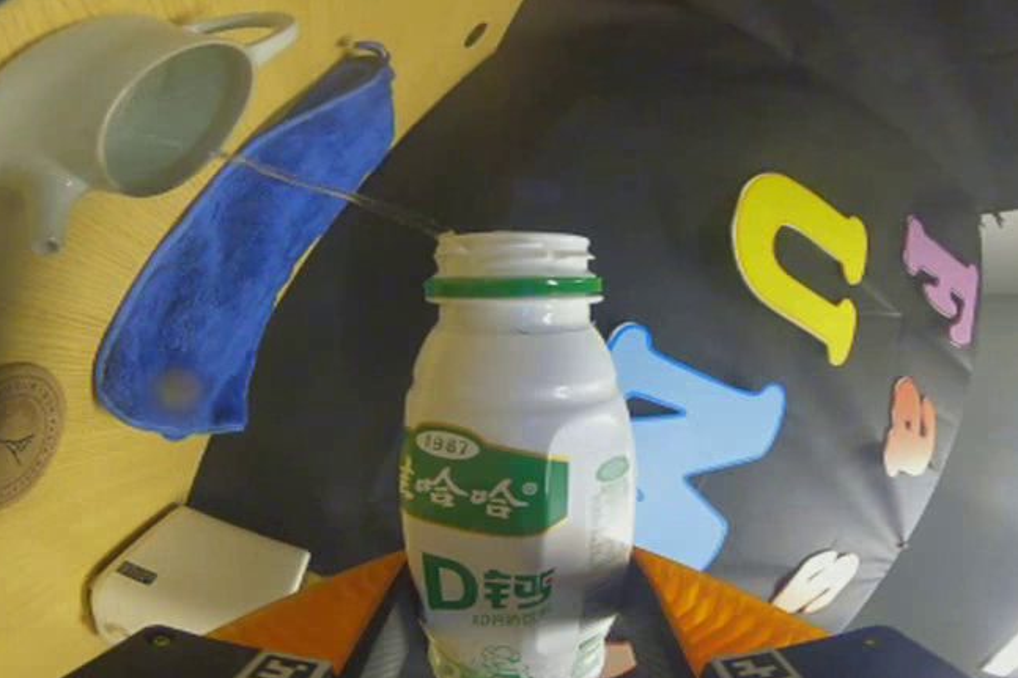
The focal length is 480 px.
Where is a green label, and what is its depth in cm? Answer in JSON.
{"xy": [488, 491], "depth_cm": 10.0}
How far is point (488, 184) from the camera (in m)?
0.512
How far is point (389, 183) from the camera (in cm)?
48.6
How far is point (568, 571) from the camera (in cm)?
10.8
